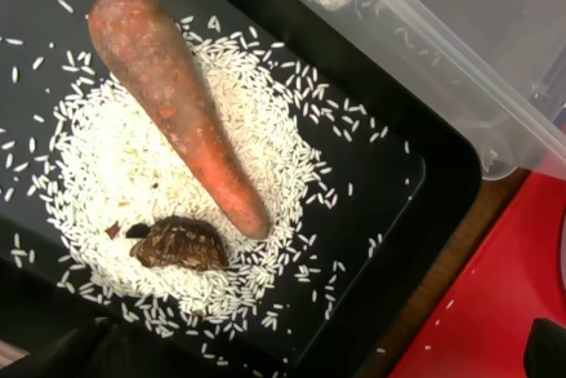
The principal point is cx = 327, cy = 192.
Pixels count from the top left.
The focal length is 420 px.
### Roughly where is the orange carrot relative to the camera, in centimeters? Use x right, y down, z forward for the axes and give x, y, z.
(-7.4, -5.9, 16.5)

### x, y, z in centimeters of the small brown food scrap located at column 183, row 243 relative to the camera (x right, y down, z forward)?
(-6.7, 2.4, 19.7)

